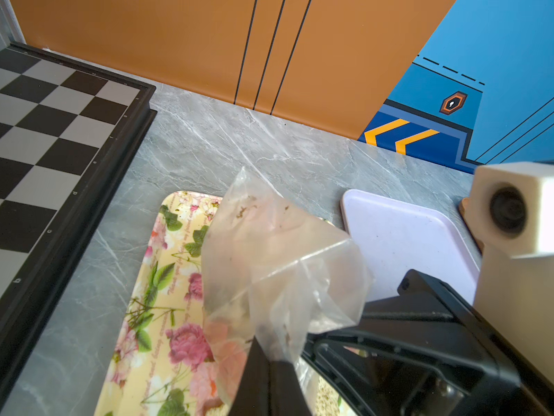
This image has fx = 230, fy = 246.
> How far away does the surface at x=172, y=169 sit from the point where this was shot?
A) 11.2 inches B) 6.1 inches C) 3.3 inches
A) 11.2 inches
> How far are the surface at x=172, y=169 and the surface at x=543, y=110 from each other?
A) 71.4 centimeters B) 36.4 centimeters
A) 71.4 centimeters
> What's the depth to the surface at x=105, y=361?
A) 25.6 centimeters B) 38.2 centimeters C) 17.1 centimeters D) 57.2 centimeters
C) 17.1 centimeters
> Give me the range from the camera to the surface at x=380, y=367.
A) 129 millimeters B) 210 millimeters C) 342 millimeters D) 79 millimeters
A) 129 millimeters
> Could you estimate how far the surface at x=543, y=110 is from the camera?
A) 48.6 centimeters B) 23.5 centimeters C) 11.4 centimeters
A) 48.6 centimeters
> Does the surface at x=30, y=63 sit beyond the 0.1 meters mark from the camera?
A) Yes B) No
A) Yes
